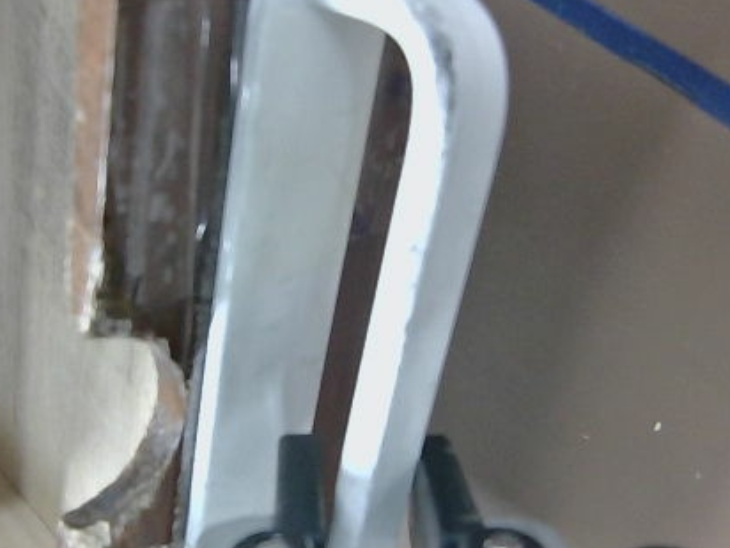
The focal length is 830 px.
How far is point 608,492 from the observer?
28.8cm

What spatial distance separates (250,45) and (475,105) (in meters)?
0.033

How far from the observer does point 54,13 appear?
23.3 cm

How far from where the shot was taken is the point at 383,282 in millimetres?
120

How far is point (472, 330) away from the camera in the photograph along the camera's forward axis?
1.032 feet

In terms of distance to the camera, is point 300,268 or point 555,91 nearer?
point 300,268

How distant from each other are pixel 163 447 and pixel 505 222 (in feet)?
0.585

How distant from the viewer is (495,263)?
0.990 feet

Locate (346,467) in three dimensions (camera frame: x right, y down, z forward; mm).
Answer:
(-3, 31, 134)

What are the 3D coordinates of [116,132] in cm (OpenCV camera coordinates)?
(-3.4, -2.0, 11.3)

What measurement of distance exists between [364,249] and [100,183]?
0.048m

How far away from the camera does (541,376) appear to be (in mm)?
298

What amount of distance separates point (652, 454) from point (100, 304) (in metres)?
0.207

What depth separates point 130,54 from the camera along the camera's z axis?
11.0 cm

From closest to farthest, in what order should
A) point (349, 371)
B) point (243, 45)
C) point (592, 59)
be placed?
point (243, 45) → point (349, 371) → point (592, 59)

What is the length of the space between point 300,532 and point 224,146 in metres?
0.057

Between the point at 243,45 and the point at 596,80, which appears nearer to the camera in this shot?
the point at 243,45

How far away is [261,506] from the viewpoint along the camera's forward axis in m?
0.157

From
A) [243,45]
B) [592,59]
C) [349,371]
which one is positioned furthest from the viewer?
[592,59]

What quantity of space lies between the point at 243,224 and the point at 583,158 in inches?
6.78

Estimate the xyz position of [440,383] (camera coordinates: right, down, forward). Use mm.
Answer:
(29, 43, 330)

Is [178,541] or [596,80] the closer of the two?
[178,541]

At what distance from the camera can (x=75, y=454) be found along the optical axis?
282 mm
